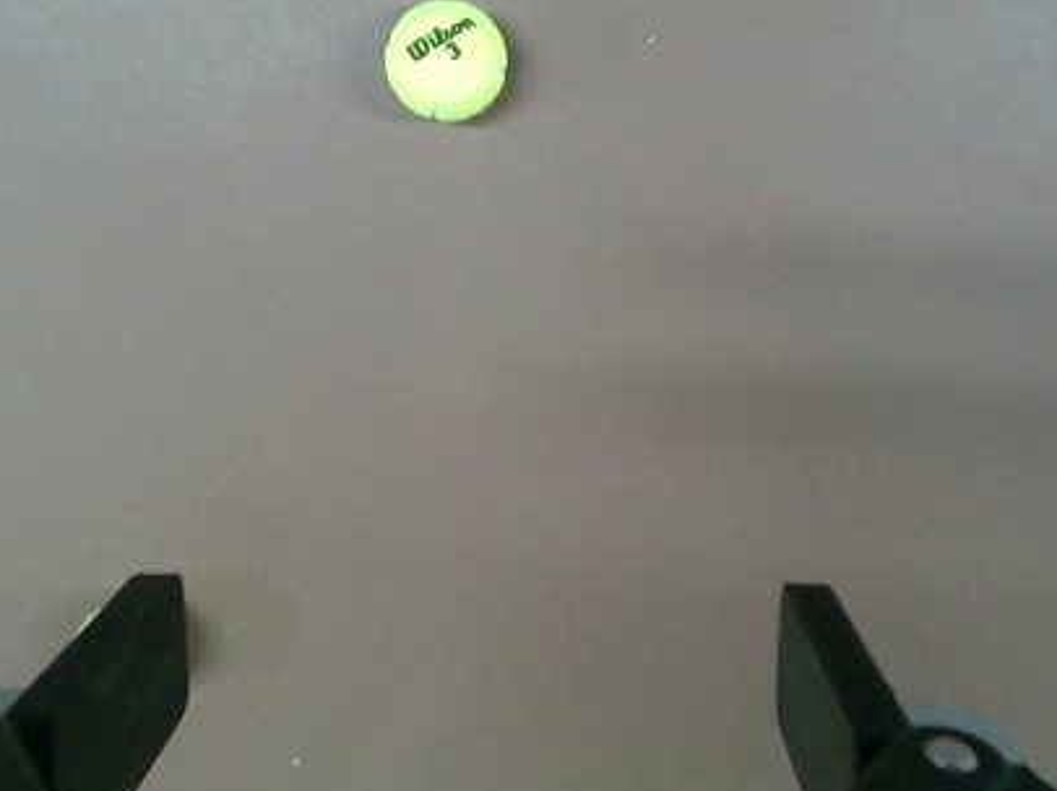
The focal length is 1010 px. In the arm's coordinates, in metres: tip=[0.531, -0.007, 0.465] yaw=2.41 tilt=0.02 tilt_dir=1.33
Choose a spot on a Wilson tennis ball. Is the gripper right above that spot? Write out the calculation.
Wilson tennis ball: at (449, 58)
Where the gripper would land: (524, 277)
Gap right in the picture: about -0.037 m
Gap up in the picture: about 0.131 m
Picture right, in the arm's axes = (cos(yaw), sin(yaw)) = (cos(2.41), sin(2.41)) = (-0.744, 0.668)
Picture up, in the arm's axes = (-sin(yaw), cos(yaw)) = (-0.668, -0.744)
Move = gap right * picture right + gap up * picture up = -0.037 * (-0.744, 0.668) + 0.131 * (-0.668, -0.744) = (-0.060, -0.122) m
Target = tip + move = (0.531, -0.007) + (-0.060, -0.122) = (0.471, -0.129) m
Distance to move = sqrt((-0.060)^2 + (-0.122)^2) = 0.136 m
Lined up (within 0.02 m)? 0.136 >= 0.02, so no
